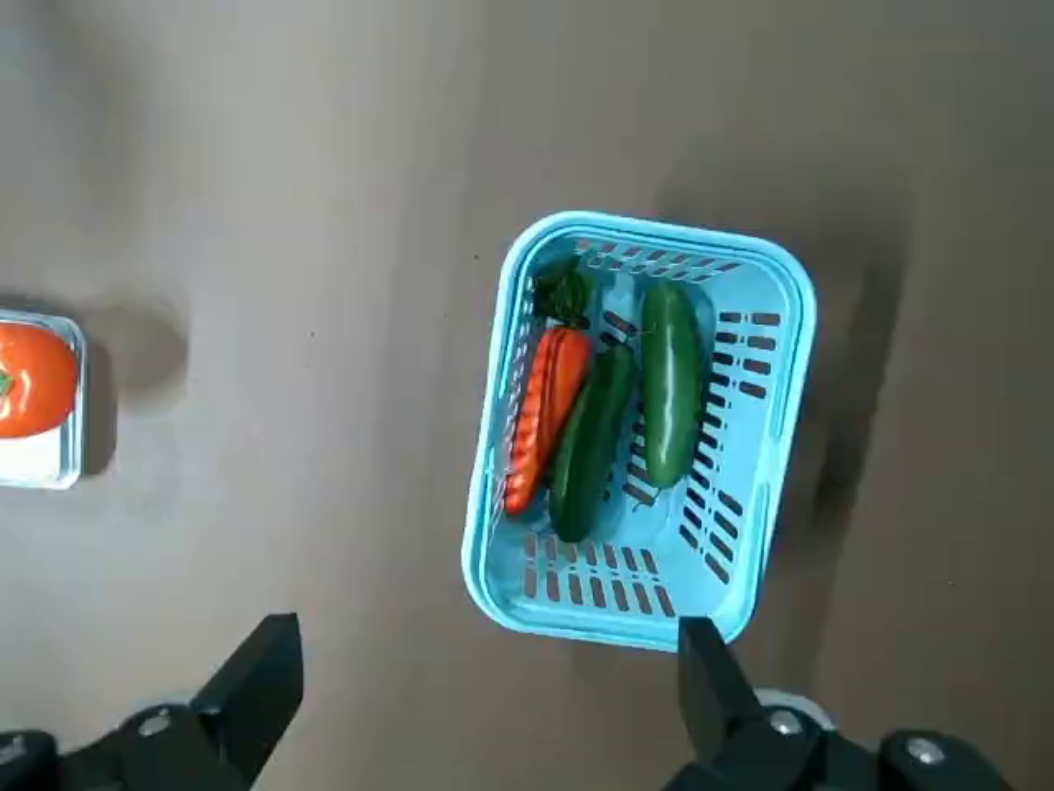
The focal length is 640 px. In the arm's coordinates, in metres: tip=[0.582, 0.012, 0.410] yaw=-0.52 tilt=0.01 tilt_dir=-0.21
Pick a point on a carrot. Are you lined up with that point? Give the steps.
Carrot: pixel (540, 412)
Where the gripper would land: (517, 415)
Gap right in the picture ~ 0.019 m
Gap up in the picture ~ 0.002 m
Picture right, in the arm's axes = (cos(yaw), sin(yaw)) = (cos(-0.52), sin(-0.52)) = (0.868, -0.497)
Picture up, in the arm's axes = (-sin(yaw), cos(yaw)) = (0.497, 0.868)
Move = gap right * picture right + gap up * picture up = 0.019 * (0.868, -0.497) + 0.002 * (0.497, 0.868) = (0.017, -0.008) m
Goal = tip + move = (0.582, 0.012) + (0.017, -0.008) = (0.599, 0.004) m
Length of the move = sqrt(0.017**2 + (-0.008)**2) = 0.019 m
Lined up (within 0.02 m)? 0.019 < 0.02, so yes
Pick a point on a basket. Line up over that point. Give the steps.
Basket: pixel (639, 425)
Where the gripper would land: (517, 415)
Gap right in the picture ~ 0.106 m
Gap up in the picture ~ -0.016 m
Picture right, in the arm's axes = (cos(yaw), sin(yaw)) = (cos(-0.52), sin(-0.52)) = (0.868, -0.497)
Picture up, in the arm's axes = (-sin(yaw), cos(yaw)) = (0.497, 0.868)
Move = gap right * picture right + gap up * picture up = 0.106 * (0.868, -0.497) + (-0.016) * (0.497, 0.868) = (0.084, -0.067) m
Goal = tip + move = (0.582, 0.012) + (0.084, -0.067) = (0.666, -0.055) m
Length of the move = sqrt(0.084**2 + (-0.067)**2) = 0.107 m
Lined up before moving (within 0.02 m)? 0.107 >= 0.02, so no
